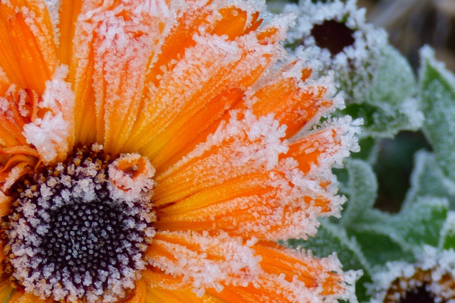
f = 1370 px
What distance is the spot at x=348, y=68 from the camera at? 6.2 inches
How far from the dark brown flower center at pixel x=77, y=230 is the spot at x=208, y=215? 0.7 inches
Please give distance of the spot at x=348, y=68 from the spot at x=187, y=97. 0.9 inches
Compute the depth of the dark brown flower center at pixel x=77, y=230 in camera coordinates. 6.2 inches
